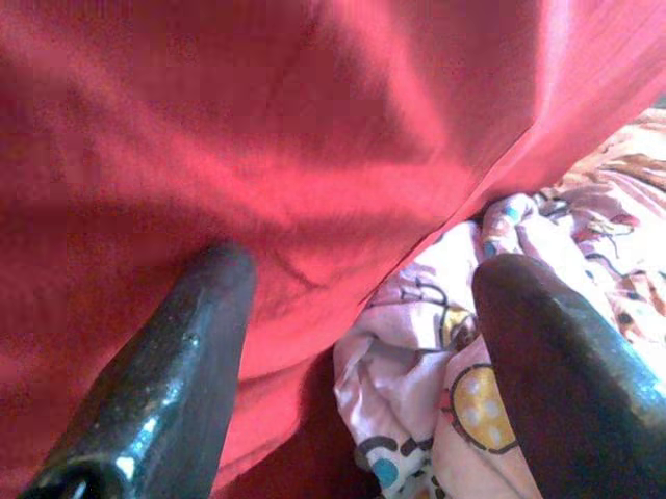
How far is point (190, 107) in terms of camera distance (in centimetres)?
7.7

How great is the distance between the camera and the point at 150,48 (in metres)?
0.066

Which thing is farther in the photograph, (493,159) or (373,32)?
(493,159)

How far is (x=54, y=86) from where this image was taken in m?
0.062

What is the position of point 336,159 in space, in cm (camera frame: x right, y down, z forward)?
(0.1, -2.3, 10.9)

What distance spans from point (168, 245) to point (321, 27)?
0.057m

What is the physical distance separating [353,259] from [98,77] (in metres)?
0.110

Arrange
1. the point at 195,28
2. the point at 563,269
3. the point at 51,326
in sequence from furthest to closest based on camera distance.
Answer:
1. the point at 563,269
2. the point at 51,326
3. the point at 195,28

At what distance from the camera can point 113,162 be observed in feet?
0.246

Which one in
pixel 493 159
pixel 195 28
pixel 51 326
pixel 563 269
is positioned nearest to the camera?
pixel 195 28

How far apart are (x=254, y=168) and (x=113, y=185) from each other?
0.099ft

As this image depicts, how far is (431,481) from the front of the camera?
37.5 cm

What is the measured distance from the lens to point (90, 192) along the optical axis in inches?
3.01

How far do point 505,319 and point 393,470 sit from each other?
1.101ft

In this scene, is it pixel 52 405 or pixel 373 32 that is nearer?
pixel 373 32

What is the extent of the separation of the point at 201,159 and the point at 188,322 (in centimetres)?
3.5

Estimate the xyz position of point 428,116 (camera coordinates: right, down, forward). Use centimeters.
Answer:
(2.8, -3.7, 11.9)

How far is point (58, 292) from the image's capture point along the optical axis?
3.51 inches

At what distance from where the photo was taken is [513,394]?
83mm

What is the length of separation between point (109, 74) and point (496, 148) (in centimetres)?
14.7

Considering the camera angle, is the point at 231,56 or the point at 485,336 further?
the point at 485,336

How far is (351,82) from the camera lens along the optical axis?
91mm

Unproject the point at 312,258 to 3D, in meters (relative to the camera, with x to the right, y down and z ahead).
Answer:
(-0.006, 0.003, 0.136)
